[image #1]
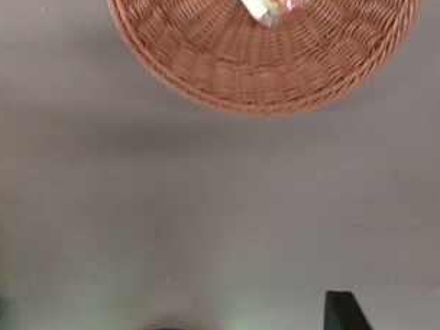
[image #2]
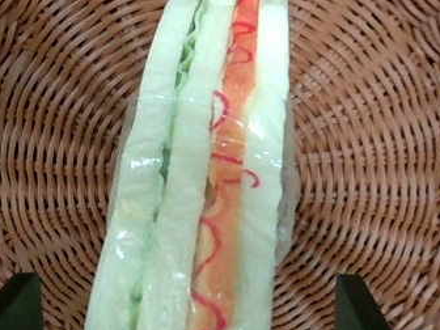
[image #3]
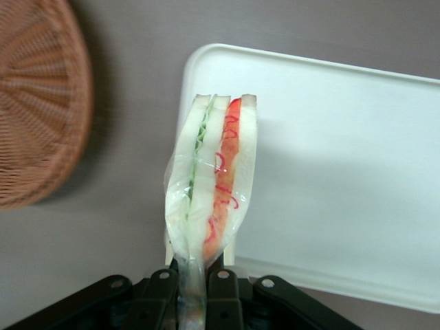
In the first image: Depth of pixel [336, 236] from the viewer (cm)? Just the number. 67.3
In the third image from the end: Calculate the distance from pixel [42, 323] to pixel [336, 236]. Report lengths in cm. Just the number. 40.2
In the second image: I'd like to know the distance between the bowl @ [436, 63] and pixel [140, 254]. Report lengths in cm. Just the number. 15.8
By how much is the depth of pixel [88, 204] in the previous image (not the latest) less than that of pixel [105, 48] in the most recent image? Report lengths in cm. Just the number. 5.0
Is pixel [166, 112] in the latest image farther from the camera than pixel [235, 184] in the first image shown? No
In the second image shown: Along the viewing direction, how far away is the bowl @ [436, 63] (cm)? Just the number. 21.9
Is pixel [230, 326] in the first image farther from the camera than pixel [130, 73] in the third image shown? Yes
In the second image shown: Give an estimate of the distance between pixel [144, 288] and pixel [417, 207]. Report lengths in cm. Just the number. 15.1
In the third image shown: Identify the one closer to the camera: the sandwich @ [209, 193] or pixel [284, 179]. sandwich @ [209, 193]
